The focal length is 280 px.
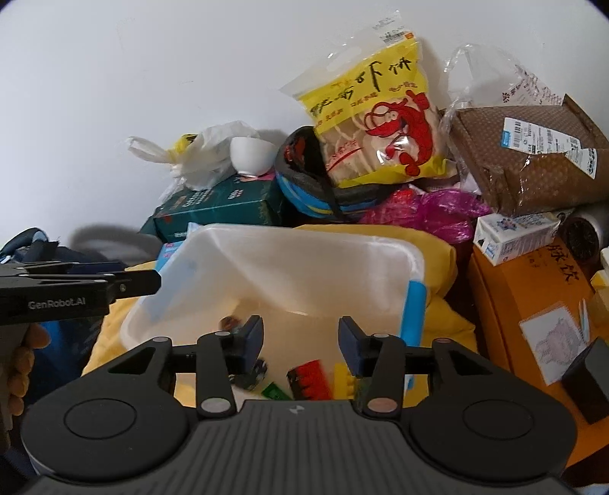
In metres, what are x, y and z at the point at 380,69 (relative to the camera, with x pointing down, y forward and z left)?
(-0.304, 0.377, -0.126)

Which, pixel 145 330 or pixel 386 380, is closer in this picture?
pixel 386 380

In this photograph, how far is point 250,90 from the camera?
0.502 meters

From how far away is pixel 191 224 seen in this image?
0.514 meters

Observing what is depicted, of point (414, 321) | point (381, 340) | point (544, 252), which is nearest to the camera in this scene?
point (381, 340)

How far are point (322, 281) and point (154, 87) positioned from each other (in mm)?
583

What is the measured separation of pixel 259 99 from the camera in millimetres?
516

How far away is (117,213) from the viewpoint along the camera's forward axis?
0.782 metres

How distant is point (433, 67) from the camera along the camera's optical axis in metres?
0.355

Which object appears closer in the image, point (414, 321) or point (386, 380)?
point (386, 380)

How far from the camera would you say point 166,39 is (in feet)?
1.376

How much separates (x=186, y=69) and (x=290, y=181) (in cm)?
36.3

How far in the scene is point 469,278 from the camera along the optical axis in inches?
13.99

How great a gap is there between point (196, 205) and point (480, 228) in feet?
1.542

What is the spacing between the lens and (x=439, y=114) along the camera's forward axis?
1.151 feet

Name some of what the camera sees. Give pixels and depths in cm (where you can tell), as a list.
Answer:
- orange box (533, 305): 21.0 cm
- white plastic bin (289, 263): 32.2 cm
- dark toy car (251, 375)
- white bowl (251, 154): 49.6 cm
- yellow brick (343, 381): 27.9 cm
- red brick (308, 379)

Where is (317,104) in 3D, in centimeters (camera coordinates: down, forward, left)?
(-29.0, 48.6, -2.8)

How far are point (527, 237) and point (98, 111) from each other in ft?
3.037
